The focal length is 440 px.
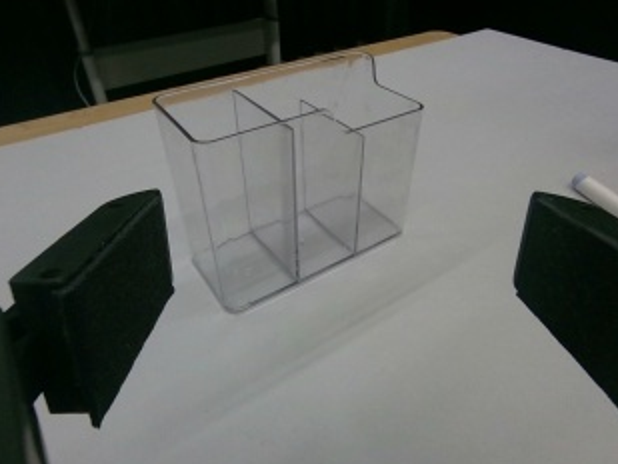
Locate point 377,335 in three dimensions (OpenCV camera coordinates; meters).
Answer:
(0.035, 0.053, 0.223)

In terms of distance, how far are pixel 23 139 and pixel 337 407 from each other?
1.373ft

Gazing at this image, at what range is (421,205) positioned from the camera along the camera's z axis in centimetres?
31.5

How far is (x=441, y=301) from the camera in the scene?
0.792 feet

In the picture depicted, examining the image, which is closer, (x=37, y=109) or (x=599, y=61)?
(x=599, y=61)

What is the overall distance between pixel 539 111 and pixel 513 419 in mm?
357

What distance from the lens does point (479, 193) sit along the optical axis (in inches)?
12.81

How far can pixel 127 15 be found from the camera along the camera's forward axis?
168.7cm

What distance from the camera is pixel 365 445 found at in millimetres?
179

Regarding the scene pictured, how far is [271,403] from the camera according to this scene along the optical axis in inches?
7.65

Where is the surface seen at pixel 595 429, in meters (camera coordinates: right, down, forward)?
(0.121, 0.084, 0.181)

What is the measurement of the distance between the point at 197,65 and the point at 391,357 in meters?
1.821

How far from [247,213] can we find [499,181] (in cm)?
22.5

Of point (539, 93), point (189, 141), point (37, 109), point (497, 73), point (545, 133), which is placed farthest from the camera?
point (37, 109)

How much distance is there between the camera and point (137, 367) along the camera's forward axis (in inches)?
8.30

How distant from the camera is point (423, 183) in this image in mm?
337

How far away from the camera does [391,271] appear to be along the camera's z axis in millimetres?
260

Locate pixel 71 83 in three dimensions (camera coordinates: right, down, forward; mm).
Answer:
(-899, -563, 1640)

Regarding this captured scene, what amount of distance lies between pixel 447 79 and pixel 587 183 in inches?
9.97

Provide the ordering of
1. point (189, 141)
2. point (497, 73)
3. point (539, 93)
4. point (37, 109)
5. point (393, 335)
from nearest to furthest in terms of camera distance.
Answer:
point (189, 141), point (393, 335), point (539, 93), point (497, 73), point (37, 109)

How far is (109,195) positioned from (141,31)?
5.535 feet

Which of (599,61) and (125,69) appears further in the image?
(125,69)

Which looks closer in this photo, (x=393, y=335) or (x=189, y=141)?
(x=189, y=141)
